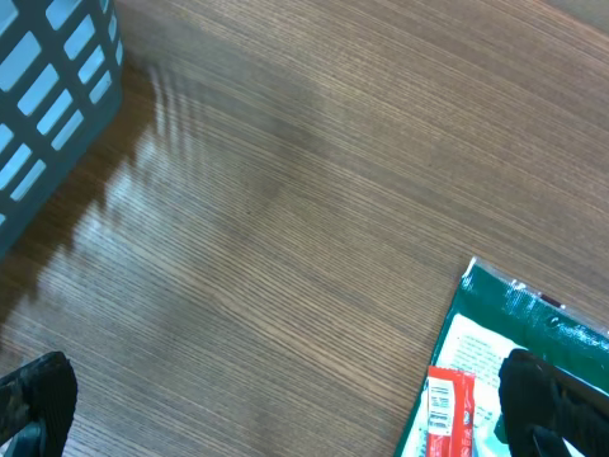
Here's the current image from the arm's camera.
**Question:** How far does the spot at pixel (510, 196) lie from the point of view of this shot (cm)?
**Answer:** Roughly 32.9 cm.

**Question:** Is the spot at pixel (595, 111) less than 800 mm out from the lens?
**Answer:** Yes.

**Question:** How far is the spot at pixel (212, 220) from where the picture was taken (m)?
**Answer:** It's about 0.292 m away.

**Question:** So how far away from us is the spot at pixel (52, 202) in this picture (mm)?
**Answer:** The camera is 280 mm from the spot at pixel (52, 202).

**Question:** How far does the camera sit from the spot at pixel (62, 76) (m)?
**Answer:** It's about 0.212 m away.

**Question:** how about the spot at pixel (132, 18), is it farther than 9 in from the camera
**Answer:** Yes.

